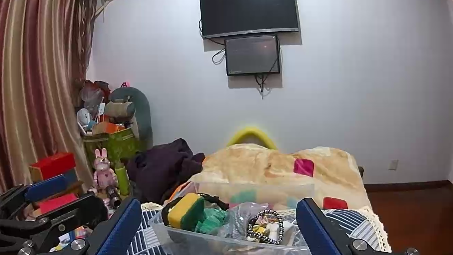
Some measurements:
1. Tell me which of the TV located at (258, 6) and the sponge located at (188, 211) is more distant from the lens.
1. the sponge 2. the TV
2.
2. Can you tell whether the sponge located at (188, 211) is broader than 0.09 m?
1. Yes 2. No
2.
